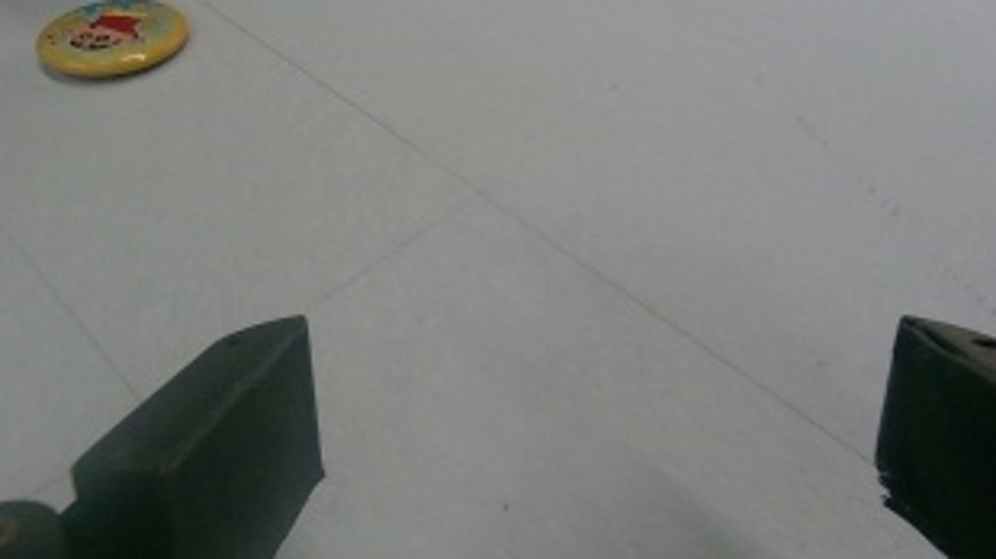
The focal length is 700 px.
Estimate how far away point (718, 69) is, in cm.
22.2
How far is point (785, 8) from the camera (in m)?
0.24
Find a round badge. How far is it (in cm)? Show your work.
Pixel: (123, 33)
Opposite edges: (36, 38), (184, 38)
Size in the image = 184 - 36 = 148 px
Physical size ≈ 4.4 cm
Depth = focal length * physical size / size in the image = 700 * 4.4 / 148 = 20.8 cm
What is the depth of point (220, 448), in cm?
6.9
